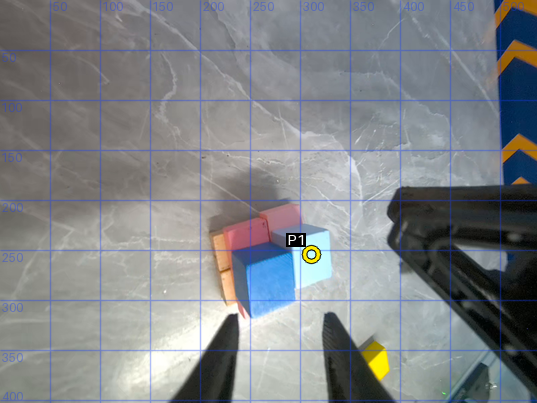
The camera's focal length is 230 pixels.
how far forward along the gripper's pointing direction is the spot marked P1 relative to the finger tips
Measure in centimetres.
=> 5.2 centimeters
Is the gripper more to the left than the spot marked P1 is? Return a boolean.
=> true
